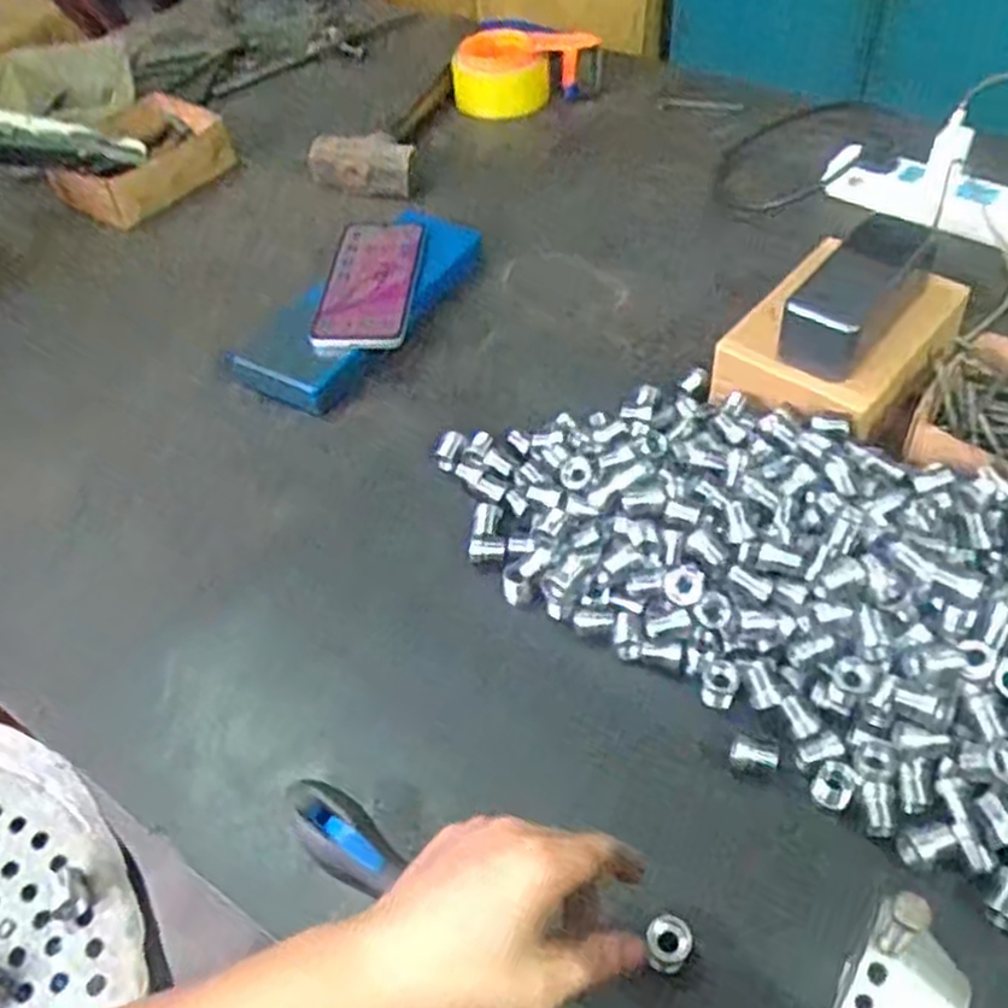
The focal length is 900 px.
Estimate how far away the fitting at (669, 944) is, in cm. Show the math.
Edge pixels: (670, 913), (670, 975)
Actual size across the line of sight ≈ 2.9 cm
Size in the image = 975 - 913 = 62 px
Distance = focal length * actual size / size in the image = 900 * 2.9 / 62 = 42.1 cm
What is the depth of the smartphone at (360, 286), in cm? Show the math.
Edge pixels: (381, 223), (354, 350)
Actual size across the line of sight ≈ 10.9 cm
Size in the image = sqrt((381 - 354)^2 + (350 - 223)^2) = 130 px
Distance = focal length * actual size / size in the image = 900 * 10.9 / 130 = 75.5 cm
